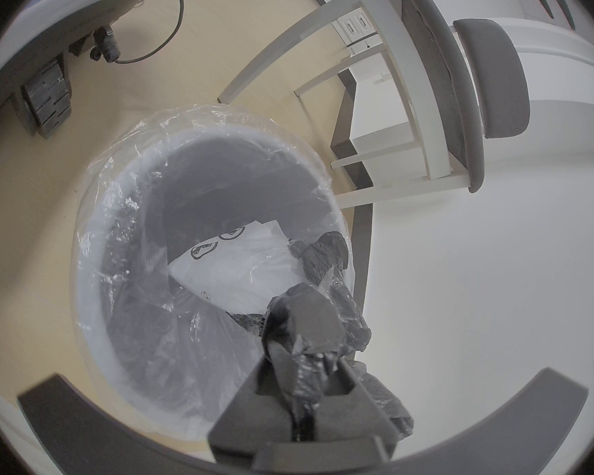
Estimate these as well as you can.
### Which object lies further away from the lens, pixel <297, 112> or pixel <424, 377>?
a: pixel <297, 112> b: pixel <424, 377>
a

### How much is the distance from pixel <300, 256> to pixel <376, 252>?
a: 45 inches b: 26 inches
b

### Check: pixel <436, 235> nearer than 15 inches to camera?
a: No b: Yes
a

